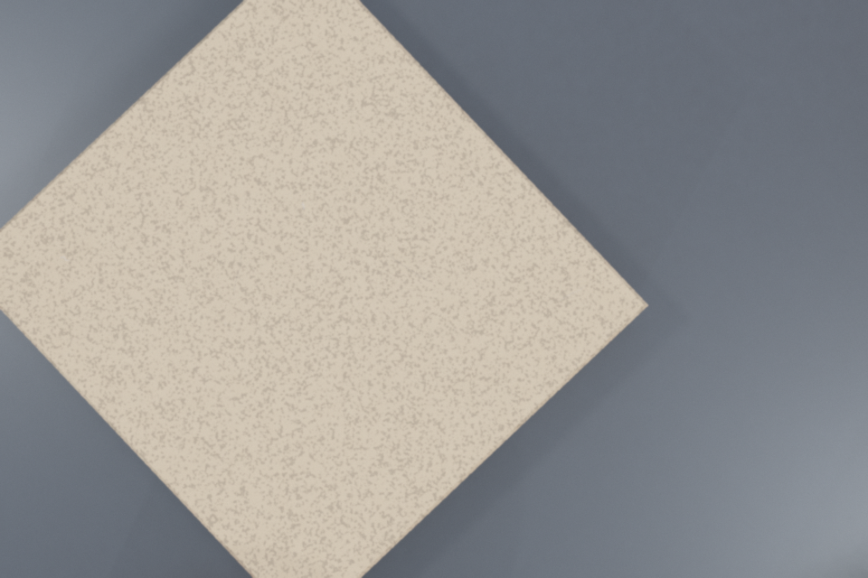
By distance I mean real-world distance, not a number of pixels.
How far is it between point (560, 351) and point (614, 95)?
0.225 feet

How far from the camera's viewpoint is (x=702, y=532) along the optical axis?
0.950 feet

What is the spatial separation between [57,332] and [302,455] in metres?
0.062

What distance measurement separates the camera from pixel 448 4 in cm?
29.2

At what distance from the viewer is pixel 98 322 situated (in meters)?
0.268

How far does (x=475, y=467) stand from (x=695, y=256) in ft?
0.253

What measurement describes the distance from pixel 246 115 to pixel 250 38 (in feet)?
0.058

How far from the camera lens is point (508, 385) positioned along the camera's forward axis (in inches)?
10.54

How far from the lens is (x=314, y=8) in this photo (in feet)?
0.883

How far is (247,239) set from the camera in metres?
0.268

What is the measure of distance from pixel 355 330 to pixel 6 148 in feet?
0.331

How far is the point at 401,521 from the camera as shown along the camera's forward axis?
0.267 m

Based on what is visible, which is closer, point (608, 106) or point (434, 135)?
point (434, 135)

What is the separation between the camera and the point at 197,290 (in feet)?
0.879

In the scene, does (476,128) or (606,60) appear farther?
(606,60)

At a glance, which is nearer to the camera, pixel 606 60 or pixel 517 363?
pixel 517 363

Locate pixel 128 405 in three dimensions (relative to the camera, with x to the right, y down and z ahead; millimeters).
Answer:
(-69, 26, 268)

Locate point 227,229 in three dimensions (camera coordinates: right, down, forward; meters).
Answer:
(-0.047, -0.014, 0.268)

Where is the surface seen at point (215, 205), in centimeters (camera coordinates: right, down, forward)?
(-5.0, -1.9, 26.8)

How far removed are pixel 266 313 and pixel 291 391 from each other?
0.061 feet

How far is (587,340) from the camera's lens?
26.8cm
